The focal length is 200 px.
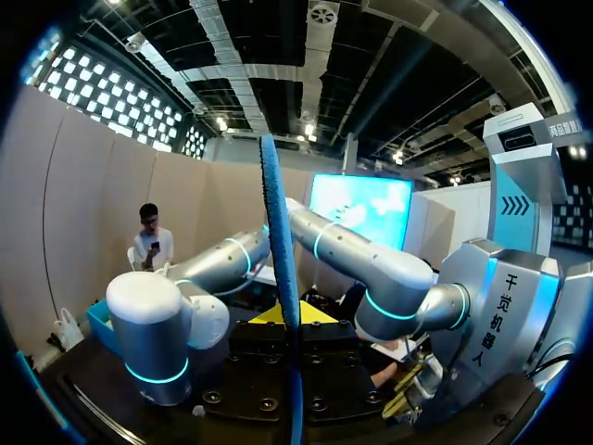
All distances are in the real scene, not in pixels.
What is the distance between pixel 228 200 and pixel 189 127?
538.2 centimetres

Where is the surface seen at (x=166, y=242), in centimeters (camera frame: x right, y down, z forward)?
(-132.1, 16.0, 169.9)

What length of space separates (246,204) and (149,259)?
4.569 feet

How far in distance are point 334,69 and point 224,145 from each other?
16.235ft

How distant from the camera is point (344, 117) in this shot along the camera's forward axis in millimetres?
5126

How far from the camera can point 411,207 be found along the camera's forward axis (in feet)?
6.72

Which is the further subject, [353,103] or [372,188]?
[353,103]

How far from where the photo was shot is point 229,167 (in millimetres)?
2520

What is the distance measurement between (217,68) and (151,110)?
2.27 m

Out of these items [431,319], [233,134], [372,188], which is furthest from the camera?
[233,134]

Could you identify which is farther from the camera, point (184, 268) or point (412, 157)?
point (412, 157)

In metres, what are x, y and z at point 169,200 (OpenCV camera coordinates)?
(-1.670, -0.346, 2.203)

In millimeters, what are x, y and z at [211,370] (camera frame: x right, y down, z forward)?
(-298, 513, 515)

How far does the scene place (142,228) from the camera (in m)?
1.93

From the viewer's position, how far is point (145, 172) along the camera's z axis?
5.984 ft

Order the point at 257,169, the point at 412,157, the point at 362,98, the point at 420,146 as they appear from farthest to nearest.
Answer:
the point at 412,157, the point at 420,146, the point at 362,98, the point at 257,169

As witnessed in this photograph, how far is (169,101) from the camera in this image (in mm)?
4177

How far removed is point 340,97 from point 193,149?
5.32m

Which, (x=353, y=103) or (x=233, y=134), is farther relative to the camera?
(x=233, y=134)

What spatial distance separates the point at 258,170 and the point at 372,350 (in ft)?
7.58

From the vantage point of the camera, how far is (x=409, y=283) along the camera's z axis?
0.935ft

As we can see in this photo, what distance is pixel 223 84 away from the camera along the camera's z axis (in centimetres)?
417.5

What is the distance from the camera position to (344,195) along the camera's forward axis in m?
1.87
